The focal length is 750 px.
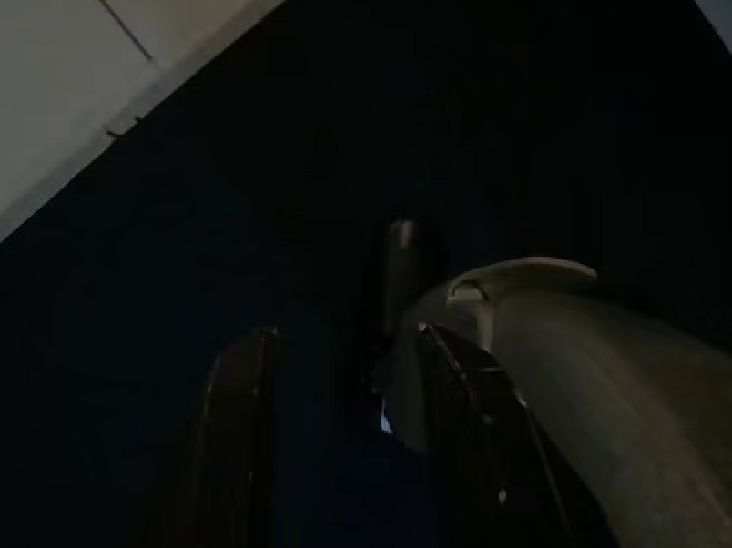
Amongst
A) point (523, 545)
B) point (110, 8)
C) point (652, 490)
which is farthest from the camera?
point (110, 8)

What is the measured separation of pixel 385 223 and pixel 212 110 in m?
0.17

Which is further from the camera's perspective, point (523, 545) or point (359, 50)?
point (359, 50)

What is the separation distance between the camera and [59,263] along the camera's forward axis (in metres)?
0.60

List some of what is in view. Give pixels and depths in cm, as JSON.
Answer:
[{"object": "dark mat", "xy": [86, 394], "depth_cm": 61.1}]

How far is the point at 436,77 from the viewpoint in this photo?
630 millimetres

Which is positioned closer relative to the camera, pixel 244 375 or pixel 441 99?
pixel 244 375

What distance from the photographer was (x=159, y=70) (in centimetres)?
60.5

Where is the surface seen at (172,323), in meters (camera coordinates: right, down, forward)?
(-0.164, 0.041, 0.617)

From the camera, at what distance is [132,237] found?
1.995 ft

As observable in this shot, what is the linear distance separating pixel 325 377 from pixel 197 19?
12.57 inches

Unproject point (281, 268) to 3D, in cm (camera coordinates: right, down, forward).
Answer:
(-7.2, -0.5, 62.5)

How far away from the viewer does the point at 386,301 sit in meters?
0.60

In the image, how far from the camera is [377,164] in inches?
24.76

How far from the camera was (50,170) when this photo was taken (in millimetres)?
597

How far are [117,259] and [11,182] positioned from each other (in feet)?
0.35

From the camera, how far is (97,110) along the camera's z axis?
60.0 centimetres

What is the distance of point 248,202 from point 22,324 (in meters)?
0.22
